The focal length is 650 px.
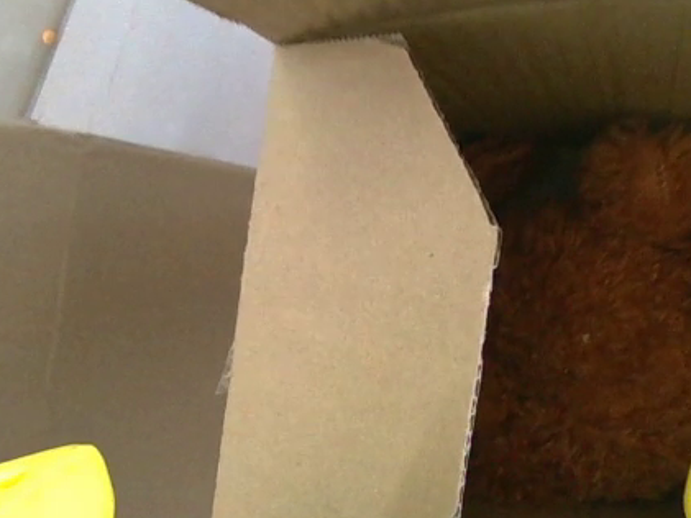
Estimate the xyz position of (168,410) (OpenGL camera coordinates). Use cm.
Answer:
(-8.3, -7.1, -31.1)

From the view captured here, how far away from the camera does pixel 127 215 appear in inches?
10.72

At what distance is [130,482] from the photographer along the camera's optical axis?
0.30 metres

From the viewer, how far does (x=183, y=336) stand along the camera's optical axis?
31.1cm

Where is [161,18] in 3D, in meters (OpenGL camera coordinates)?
(-0.129, 0.169, -0.455)

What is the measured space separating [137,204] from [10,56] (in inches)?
13.13

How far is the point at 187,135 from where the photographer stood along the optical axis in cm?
43.7

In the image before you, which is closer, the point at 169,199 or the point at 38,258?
the point at 38,258

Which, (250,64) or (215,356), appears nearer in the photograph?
(215,356)

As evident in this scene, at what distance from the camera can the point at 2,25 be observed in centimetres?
50.4

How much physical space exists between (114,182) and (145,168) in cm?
1.7

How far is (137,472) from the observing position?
0.30 m

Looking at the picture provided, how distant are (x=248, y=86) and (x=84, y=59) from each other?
166 mm

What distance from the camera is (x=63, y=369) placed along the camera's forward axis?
0.847 ft

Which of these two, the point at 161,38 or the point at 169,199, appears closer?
the point at 169,199

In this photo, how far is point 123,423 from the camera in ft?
0.94

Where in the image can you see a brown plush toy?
(599,322)

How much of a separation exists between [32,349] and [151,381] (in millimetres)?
63
